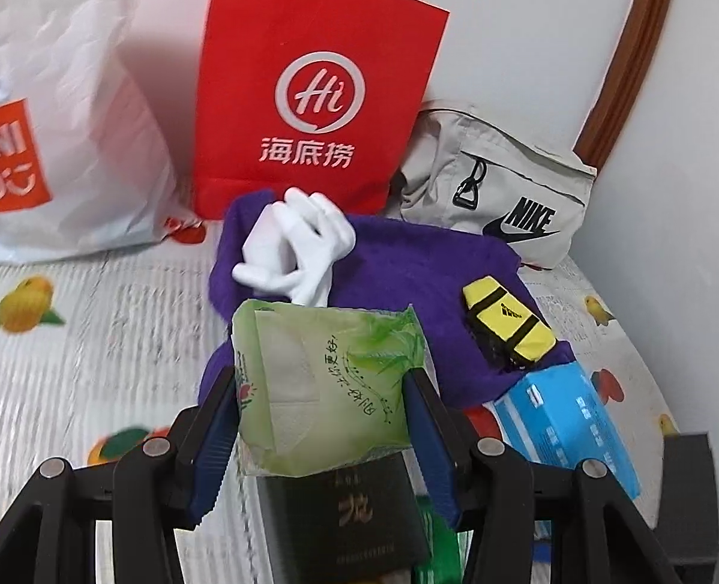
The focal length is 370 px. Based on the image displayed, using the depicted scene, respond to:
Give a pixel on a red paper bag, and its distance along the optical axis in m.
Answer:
(317, 99), 0.309 m

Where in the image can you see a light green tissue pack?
(321,387)

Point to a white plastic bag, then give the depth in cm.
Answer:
[47, 104], 14.8 cm

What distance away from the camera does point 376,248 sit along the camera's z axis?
16.22 inches

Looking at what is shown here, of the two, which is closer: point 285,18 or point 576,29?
point 285,18

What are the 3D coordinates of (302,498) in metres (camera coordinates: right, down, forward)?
(-0.025, 0.101, 0.159)

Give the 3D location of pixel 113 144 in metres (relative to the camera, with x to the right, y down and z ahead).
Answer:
(-0.180, -0.109, 0.212)

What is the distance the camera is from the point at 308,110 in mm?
315

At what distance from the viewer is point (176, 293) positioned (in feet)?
0.954

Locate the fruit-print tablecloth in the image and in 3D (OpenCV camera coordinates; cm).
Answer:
(87, 345), at (-20.7, 4.3, 22.6)

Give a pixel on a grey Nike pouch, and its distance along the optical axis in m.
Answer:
(502, 182), 0.424 m

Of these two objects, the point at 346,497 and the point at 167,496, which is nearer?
the point at 167,496

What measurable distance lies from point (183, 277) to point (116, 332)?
83mm

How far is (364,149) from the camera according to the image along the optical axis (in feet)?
1.206

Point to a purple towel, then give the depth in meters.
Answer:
[406,278], 0.398 meters

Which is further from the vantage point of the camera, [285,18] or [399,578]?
[285,18]

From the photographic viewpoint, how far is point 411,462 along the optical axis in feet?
0.835

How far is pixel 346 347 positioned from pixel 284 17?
281mm

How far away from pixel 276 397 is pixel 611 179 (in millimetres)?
798

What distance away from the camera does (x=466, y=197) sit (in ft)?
1.408

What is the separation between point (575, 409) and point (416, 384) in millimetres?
238

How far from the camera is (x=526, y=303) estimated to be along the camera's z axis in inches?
15.75

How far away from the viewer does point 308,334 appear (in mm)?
115
